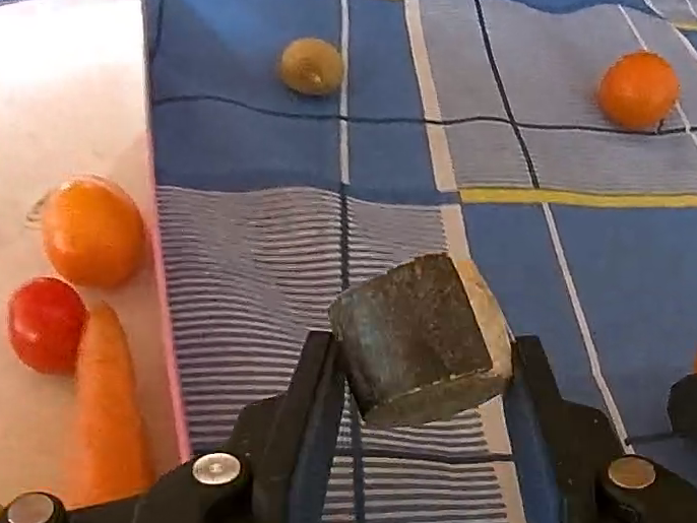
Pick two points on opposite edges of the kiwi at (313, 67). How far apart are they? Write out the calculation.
Real size ≈ 2.8 cm
Edges: (278, 67), (342, 67)
Size in pixels = 342 - 278 = 64 px
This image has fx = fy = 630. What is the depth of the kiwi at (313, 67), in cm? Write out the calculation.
Depth = focal length × real size / size in pixels = 630 × 2.8 / 64 = 27.6 cm
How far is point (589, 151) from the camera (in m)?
0.275
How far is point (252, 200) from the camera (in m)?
0.226
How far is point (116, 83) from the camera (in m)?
0.255
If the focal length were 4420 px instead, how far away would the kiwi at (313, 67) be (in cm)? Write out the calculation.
Depth = focal length × real size / size in pixels = 4420 × 2.8 / 64 = 193.4 cm
